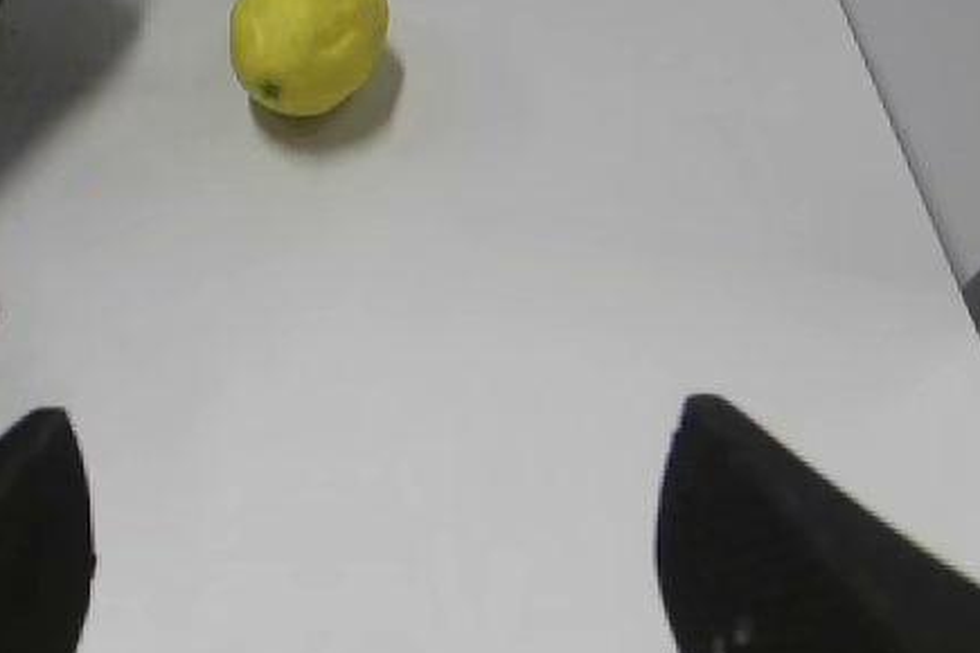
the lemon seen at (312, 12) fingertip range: 319 mm
